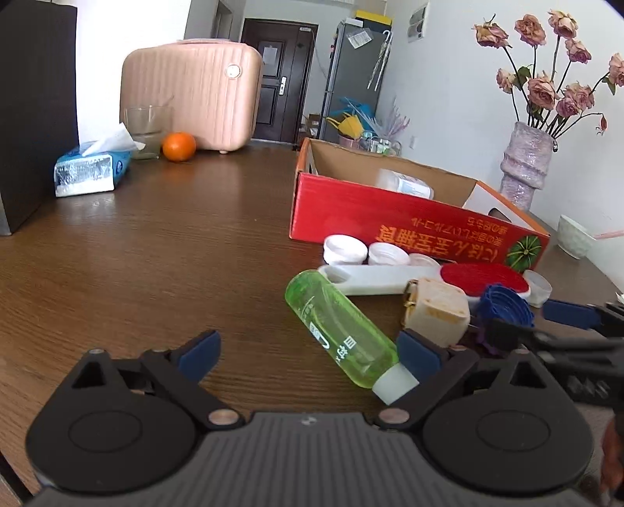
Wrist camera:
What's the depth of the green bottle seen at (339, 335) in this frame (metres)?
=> 0.156 m.
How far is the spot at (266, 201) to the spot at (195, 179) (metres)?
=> 0.128 m.
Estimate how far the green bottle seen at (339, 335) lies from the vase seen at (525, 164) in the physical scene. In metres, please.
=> 0.691 m.
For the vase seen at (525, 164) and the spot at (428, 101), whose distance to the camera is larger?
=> The spot at (428, 101).
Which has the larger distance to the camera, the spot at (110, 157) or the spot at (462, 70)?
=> The spot at (462, 70).
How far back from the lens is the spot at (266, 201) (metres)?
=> 0.365 m.
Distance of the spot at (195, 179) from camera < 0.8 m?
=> Yes.
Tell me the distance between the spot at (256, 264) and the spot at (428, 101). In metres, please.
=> 1.892 m.
